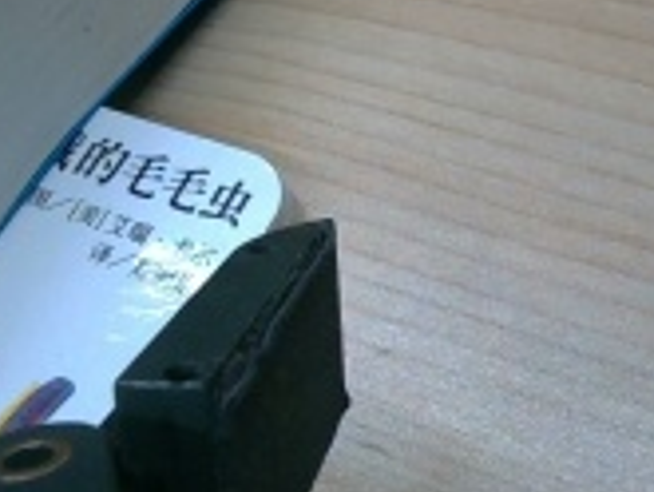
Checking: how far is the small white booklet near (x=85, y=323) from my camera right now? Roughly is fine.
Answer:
Its depth is about 14 cm.
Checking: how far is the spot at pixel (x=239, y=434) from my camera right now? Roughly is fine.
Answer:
Its depth is about 7 cm.
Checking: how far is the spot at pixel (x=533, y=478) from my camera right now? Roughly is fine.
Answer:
Its depth is about 12 cm.
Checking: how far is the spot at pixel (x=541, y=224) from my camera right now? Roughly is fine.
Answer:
Its depth is about 14 cm.
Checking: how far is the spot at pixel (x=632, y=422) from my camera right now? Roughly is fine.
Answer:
Its depth is about 12 cm.
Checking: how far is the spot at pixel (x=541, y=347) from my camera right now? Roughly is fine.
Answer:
Its depth is about 13 cm.
